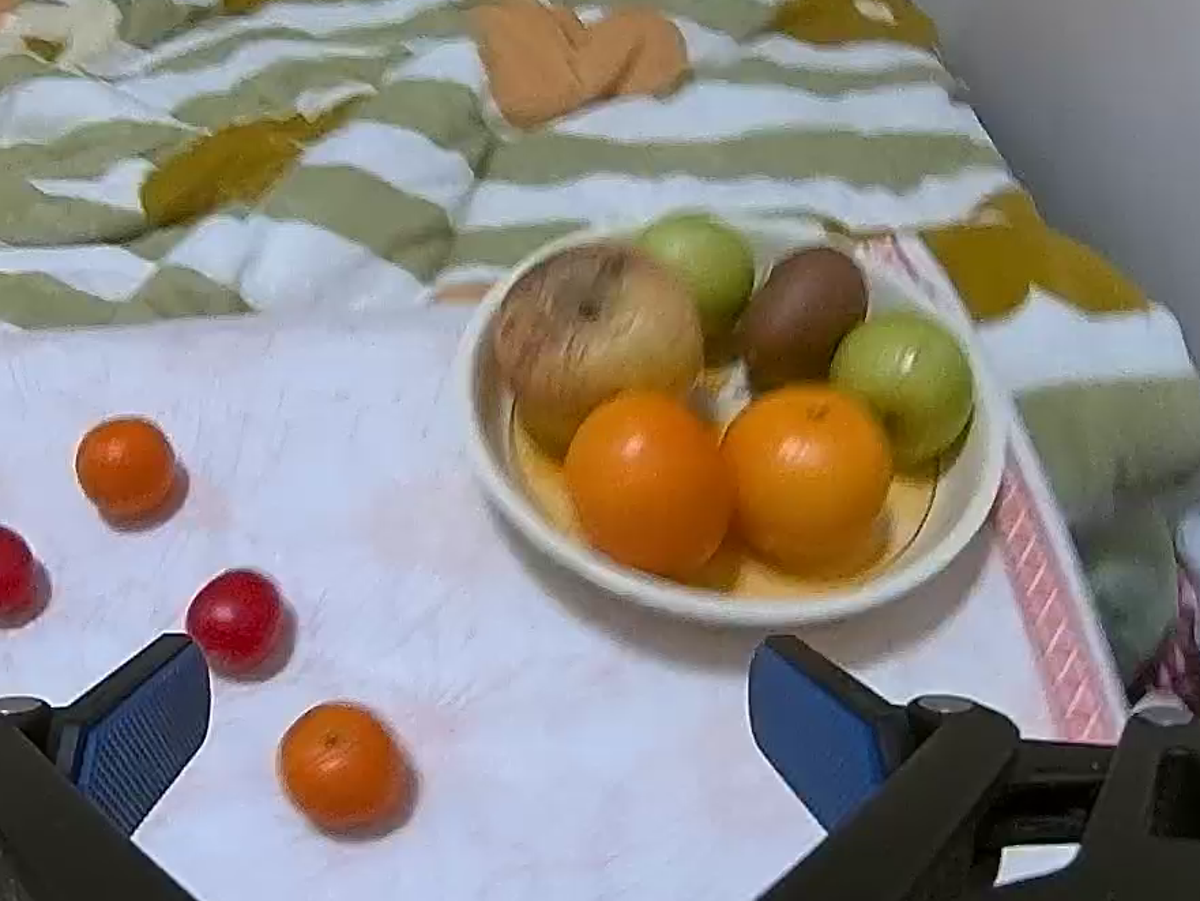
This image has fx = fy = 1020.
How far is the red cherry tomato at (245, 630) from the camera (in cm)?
31.5
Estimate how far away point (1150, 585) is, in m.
0.598
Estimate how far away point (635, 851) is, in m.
0.271
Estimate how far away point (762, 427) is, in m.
0.319
